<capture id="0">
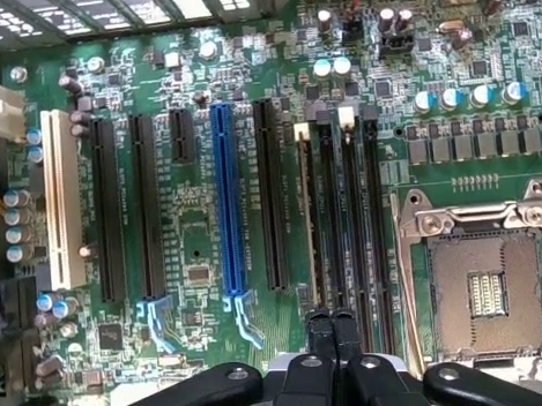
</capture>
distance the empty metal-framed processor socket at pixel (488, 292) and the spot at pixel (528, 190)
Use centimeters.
5 cm
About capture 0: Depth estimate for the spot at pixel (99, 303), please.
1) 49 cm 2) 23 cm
2) 23 cm
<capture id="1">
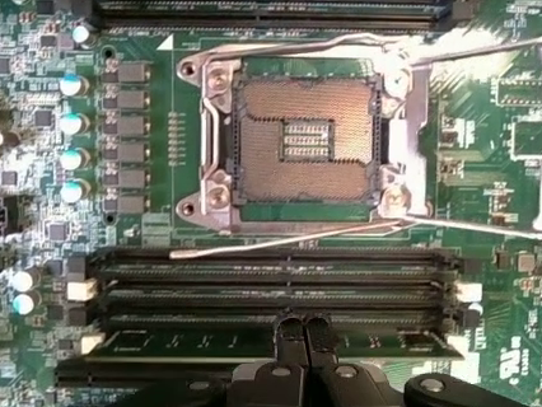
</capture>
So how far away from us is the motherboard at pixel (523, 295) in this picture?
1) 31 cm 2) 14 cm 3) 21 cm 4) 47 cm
3) 21 cm
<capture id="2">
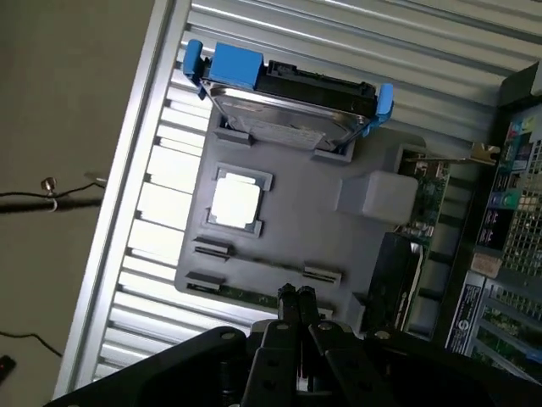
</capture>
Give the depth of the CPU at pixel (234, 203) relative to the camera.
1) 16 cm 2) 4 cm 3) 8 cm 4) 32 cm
4) 32 cm
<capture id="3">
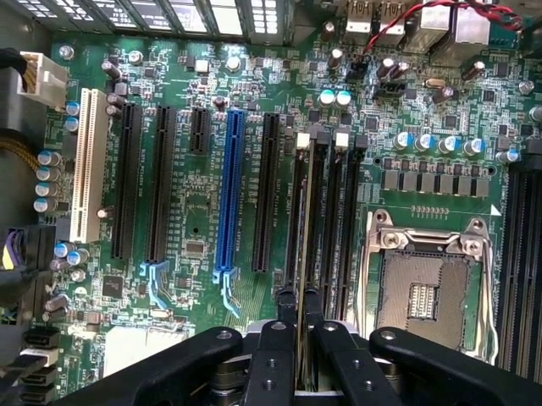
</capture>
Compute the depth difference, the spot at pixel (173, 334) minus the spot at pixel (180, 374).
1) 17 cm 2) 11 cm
2) 11 cm
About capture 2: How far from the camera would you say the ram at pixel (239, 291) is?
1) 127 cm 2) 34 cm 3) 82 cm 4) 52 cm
2) 34 cm
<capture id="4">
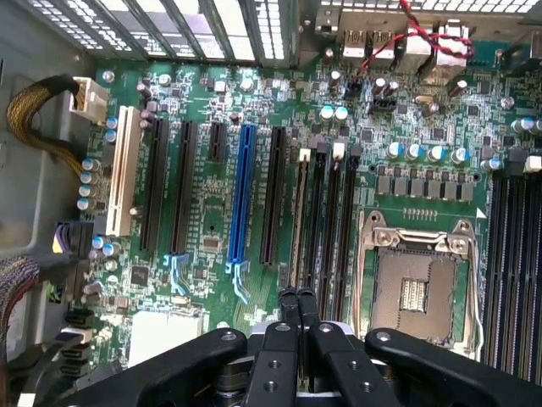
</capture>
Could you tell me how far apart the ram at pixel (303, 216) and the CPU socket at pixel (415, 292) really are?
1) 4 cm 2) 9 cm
2) 9 cm
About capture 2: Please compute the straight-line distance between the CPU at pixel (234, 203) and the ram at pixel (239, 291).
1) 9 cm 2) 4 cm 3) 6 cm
1) 9 cm
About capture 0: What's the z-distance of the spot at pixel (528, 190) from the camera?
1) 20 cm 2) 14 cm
1) 20 cm
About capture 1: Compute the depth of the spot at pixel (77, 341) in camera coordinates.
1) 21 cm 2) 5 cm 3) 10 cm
1) 21 cm
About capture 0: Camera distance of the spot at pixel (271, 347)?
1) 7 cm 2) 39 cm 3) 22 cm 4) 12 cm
3) 22 cm
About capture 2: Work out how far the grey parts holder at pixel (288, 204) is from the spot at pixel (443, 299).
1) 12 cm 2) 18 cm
2) 18 cm
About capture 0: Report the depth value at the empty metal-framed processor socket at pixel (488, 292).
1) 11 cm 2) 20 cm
2) 20 cm
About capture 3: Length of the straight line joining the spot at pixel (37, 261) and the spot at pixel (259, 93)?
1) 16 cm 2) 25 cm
1) 16 cm
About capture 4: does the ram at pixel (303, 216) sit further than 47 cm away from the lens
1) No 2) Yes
1) No
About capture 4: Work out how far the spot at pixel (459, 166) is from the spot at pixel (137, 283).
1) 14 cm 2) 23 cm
2) 23 cm
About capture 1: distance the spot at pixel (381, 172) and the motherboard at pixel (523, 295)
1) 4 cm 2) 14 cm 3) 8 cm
3) 8 cm
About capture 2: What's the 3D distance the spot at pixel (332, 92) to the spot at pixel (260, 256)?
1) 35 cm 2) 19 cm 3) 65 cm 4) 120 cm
2) 19 cm
